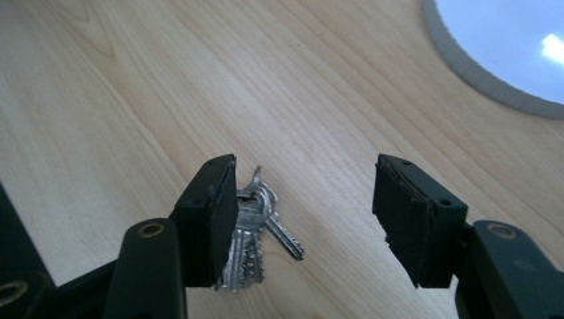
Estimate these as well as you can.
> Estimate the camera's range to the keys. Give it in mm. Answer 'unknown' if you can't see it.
161
